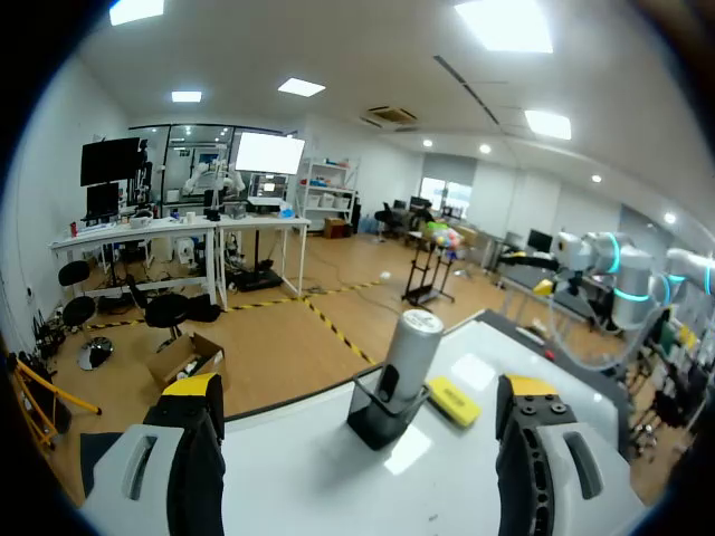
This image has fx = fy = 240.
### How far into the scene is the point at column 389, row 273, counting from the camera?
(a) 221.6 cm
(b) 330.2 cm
b

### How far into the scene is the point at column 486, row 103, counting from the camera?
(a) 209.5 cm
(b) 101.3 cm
a

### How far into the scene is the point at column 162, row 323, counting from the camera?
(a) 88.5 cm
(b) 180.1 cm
a

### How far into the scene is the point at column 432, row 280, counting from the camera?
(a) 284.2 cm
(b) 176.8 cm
a

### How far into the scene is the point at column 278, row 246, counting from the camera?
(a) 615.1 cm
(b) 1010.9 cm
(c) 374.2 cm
c

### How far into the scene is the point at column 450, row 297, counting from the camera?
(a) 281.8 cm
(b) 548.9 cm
a

